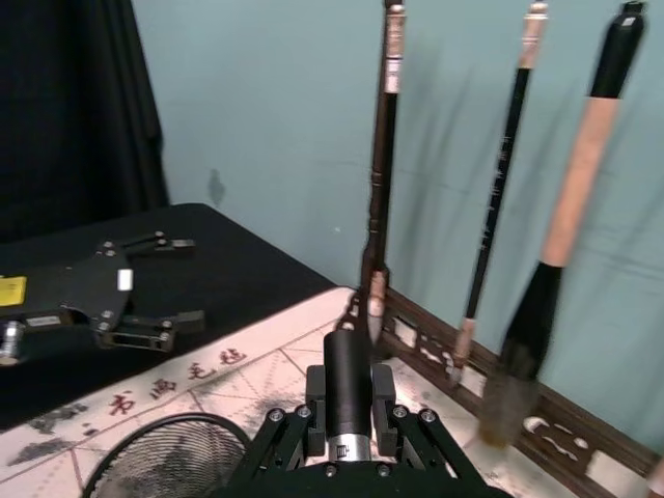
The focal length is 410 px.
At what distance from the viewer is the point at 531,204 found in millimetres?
327

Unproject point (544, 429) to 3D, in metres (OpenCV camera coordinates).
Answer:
(0.136, 0.114, 0.257)

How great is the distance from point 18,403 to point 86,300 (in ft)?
0.525

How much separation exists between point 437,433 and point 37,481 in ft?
1.046

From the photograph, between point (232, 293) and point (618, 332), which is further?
point (232, 293)

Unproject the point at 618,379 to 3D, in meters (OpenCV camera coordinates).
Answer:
(0.225, 0.101, 0.315)

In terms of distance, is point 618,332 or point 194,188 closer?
point 618,332

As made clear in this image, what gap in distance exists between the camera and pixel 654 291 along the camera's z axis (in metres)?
0.282

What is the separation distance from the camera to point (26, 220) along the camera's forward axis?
811 millimetres

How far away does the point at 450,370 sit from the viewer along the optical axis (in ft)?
0.961

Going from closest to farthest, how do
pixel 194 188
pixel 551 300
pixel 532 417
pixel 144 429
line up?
pixel 551 300, pixel 532 417, pixel 144 429, pixel 194 188

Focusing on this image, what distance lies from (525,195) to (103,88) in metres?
0.833

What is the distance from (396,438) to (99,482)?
10.46 inches

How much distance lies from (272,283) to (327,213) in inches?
4.58

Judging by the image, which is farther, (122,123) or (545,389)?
(122,123)

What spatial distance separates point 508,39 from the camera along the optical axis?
30.5cm

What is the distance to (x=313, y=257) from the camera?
57.0cm

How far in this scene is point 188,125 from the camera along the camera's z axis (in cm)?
74.4

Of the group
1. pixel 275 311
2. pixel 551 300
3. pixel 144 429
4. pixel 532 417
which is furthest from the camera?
pixel 275 311

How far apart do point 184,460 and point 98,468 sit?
6.2cm

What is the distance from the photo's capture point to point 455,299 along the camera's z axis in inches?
16.16

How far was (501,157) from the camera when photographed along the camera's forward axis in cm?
21.5

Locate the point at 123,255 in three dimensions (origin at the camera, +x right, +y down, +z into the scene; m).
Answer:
(-0.163, 0.005, 0.322)
